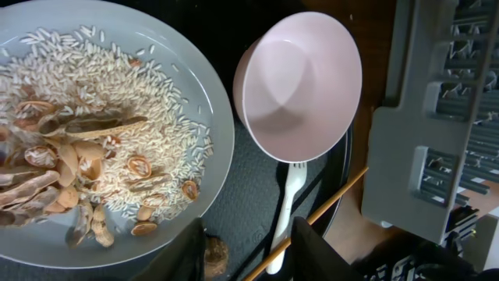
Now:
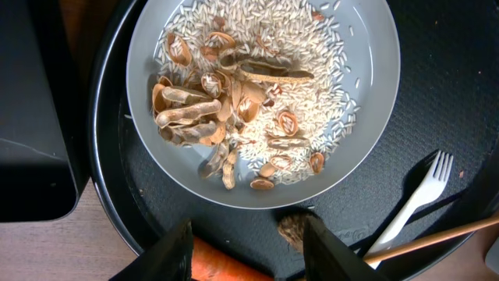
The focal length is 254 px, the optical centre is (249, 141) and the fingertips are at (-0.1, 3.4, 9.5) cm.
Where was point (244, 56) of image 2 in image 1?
[69, 118]
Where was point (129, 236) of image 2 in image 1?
out of view
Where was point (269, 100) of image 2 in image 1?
[110, 152]
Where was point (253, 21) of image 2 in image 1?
[68, 82]
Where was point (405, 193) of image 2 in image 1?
[280, 186]
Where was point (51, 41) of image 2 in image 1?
out of view
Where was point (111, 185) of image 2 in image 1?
out of view
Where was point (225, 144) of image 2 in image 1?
[84, 205]
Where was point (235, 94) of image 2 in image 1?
[66, 159]
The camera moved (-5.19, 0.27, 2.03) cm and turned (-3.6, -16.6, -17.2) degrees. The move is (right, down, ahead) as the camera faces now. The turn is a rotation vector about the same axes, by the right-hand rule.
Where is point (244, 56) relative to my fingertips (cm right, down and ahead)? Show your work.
In image 1: (69, 118)
Lens distortion: small
Without the rotation = (69, 118) rotated by (3.6, 16.6, 17.2) degrees = (175, 70)
Parallax in x = 175 - 244 = -69 px
Pixels from centre = 175 - 249 = -74 px
Depth = (focal length * move right - pixels from centre * move ahead) / parallax = (254 * (-5.19) - (-74) * 2.03) / (-69) = (-1318.26 - (-150.22)) / (-69) = -1168.04 / (-69) = 16.9 cm
Right of the camera = (x - centre x) * depth / focal length = (244 - 249) * 16.9 / 254 = -0.3 cm
Down from the camera = (y - centre y) * depth / focal length = (56 - 141) * 16.9 / 254 = -5.7 cm
From the fingertips = (right, down, depth) - fingertips = (-0.3, -5.7, 16.9) - (-0.1, 3.4, 9.5) = (-0.2, -9.1, 7.4) cm
Would the fingertips close on that exact spot? no
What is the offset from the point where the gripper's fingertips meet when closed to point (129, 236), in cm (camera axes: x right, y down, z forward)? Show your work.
In image 1: out of view, so can't triangulate
Depth ~ 22.4 cm
Right of the camera ~ -10.8 cm
Down from the camera ~ 8.4 cm
From the fingertips = (right, down, depth) - fingertips = (-10.8, 8.4, 22.4) - (-0.1, 3.4, 9.5) = (-10.7, 5.0, 12.9) cm
Would the fingertips close on that exact spot? no
